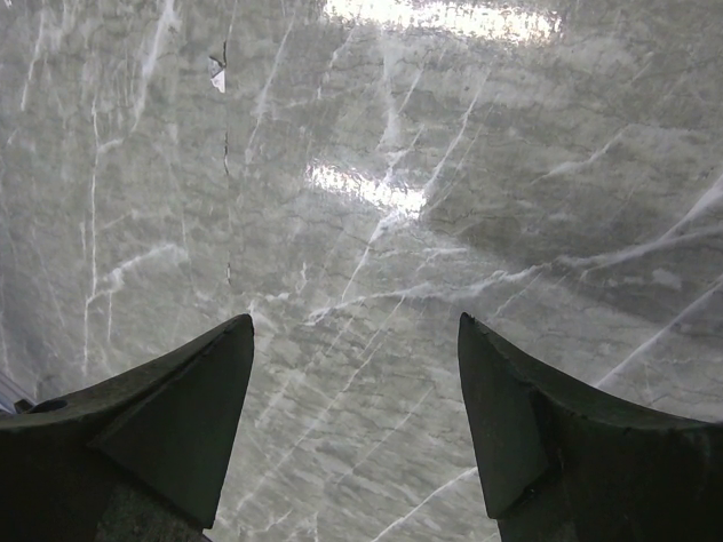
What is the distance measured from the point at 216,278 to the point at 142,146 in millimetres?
87

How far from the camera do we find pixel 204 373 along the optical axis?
0.350ft

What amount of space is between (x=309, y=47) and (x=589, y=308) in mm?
149

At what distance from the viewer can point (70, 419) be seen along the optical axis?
0.07 m

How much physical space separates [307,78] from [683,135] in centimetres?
13.8

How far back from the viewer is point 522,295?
0.572ft

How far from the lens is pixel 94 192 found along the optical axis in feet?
1.00

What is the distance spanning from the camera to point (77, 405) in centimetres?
7.6

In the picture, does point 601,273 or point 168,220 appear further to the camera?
point 168,220

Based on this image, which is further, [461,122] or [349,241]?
[349,241]

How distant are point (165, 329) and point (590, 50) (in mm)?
304

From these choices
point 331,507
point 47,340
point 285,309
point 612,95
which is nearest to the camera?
point 612,95

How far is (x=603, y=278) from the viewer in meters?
0.16

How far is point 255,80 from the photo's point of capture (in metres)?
0.20

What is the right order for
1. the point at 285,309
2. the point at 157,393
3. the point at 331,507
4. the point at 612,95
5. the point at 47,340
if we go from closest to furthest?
1. the point at 157,393
2. the point at 612,95
3. the point at 285,309
4. the point at 331,507
5. the point at 47,340

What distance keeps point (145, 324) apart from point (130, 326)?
23 mm

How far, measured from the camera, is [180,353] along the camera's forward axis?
0.11 metres

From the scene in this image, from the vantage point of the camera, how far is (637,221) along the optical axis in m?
0.14

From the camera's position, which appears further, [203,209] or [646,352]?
[203,209]

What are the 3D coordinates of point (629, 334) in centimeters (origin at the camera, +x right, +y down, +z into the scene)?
(9.6, 2.3, 15.8)

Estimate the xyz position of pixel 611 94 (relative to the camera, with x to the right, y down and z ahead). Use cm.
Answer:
(7.6, -5.4, 13.5)

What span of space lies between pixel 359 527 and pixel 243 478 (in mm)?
106

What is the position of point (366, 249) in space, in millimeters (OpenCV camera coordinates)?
(2, -10, 205)
